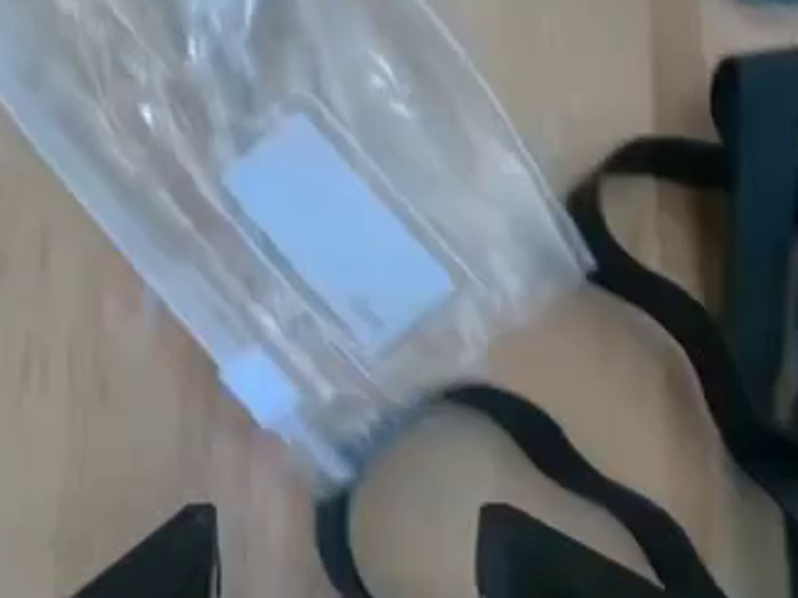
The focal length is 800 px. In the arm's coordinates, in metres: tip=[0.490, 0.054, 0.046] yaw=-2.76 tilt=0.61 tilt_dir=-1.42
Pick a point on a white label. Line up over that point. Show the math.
White label: pixel (343, 237)
Going straight down, the gripper lands at: (299, 569)
Offset right in the image ≈ 0.009 m
Offset up in the image ≈ 0.071 m
Image right, in the arm's axes = (cos(yaw), sin(yaw)) = (cos(-2.76), sin(-2.76)) = (-0.928, -0.372)
Image up, in the arm's axes = (-sin(yaw), cos(yaw)) = (0.372, -0.928)
Move = offset right * image right + offset up * image up = 0.009 * (-0.928, -0.372) + 0.071 * (0.372, -0.928) = (0.018, -0.069) m
Goal = tip + move = (0.490, 0.054) + (0.018, -0.069) = (0.508, -0.015) m
Distance to move = sqrt(0.018^2 + (-0.069)^2) = 0.071 m
Lined up before moving (within 0.02 m)? 0.071 >= 0.02, so no
